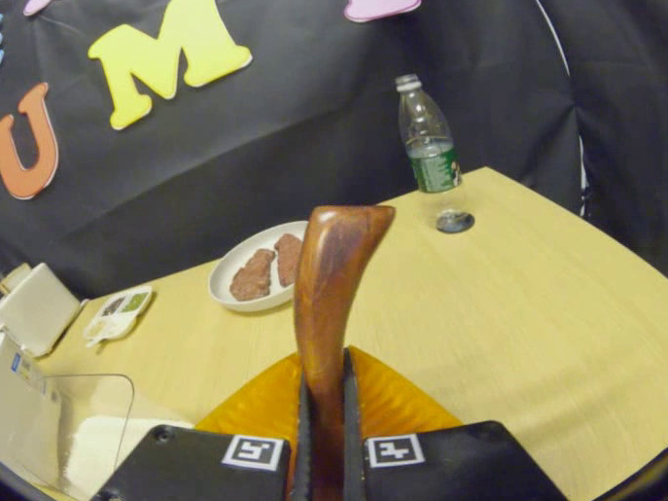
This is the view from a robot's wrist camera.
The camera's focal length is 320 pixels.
Prompt: Which sits further from the lens, the wooden spoon at (329, 303) or the spot at (133, 75)?
Response: spot at (133, 75)

Prompt: Say whether the plate at (222, 285) is located less than 0.7 metres from the camera that shot this. True or false?
Response: true

Prompt: the depth at the bottle at (429, 141)? Use meters. Leave out the unit.
Response: 0.349

Prompt: depth of the spot at (562, 110)
Use meters. Leave out the unit.
Response: 0.559

Prompt: Judging from the image, how far is the bottle at (429, 141) from the plate at (222, 285)? Use meters. Leave out the unit.
Response: 0.375

